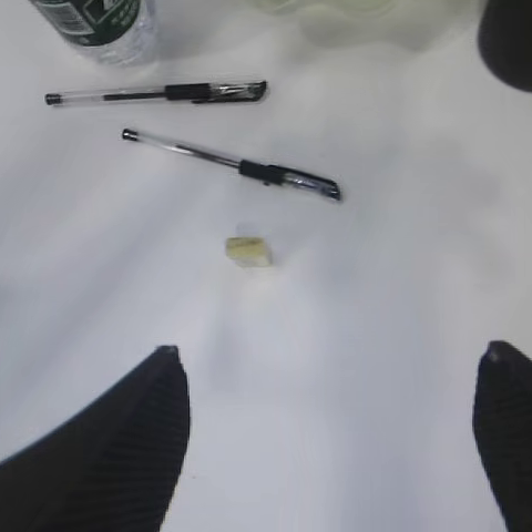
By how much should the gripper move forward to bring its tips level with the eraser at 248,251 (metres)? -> 0.190 meters
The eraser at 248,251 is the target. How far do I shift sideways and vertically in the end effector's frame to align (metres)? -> left 0.043 meters and down 0.062 meters
